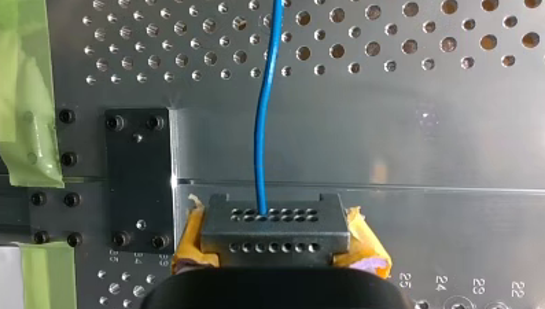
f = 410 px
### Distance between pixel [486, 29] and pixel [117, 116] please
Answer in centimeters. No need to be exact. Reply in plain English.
A straight line from pixel [486, 29] to pixel [117, 116] would be 23 centimeters long.

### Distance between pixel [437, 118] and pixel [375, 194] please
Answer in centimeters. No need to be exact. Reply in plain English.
A straight line from pixel [437, 118] to pixel [375, 194] would be 5 centimeters long.

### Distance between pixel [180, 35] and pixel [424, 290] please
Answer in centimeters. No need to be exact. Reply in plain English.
A straight line from pixel [180, 35] to pixel [424, 290] would be 22 centimeters long.

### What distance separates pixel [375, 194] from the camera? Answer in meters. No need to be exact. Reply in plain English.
In this image, the depth of pixel [375, 194] is roughly 0.25 meters.

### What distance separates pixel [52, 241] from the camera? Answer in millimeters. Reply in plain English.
The distance from the camera to pixel [52, 241] is 309 millimeters.

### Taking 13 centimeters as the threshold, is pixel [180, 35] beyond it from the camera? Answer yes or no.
yes

